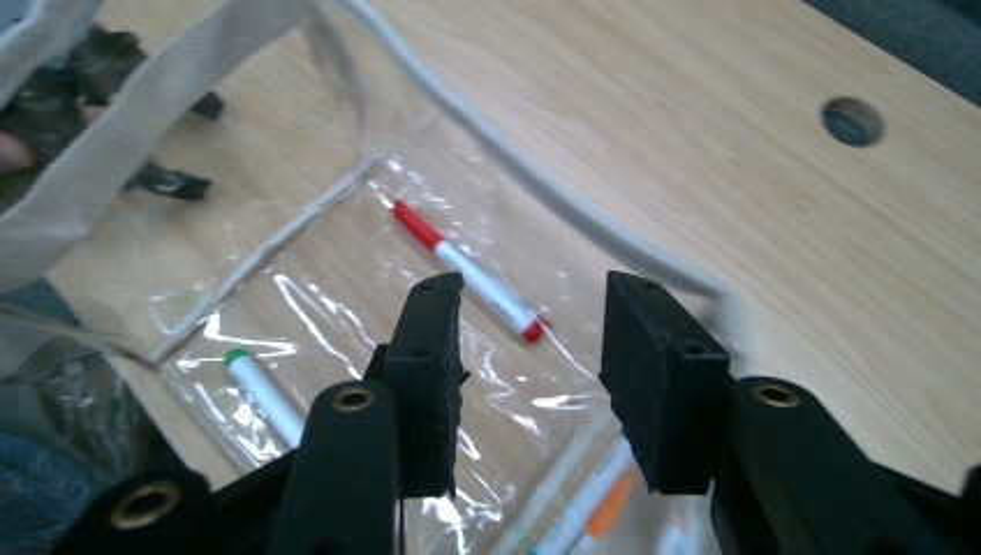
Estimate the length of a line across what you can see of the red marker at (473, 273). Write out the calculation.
True span: about 13.6 cm
Opposite edges: (398, 201), (540, 337)
Apparent span = sqrt((540 - 398)^2 + (337 - 201)^2) = 197 px
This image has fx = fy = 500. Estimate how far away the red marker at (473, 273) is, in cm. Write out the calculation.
Depth = focal length * true span / apparent span = 500 * 13.6 / 197 = 34.5 cm
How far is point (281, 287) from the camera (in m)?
0.337
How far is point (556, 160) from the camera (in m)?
0.379
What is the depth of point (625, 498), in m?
0.283
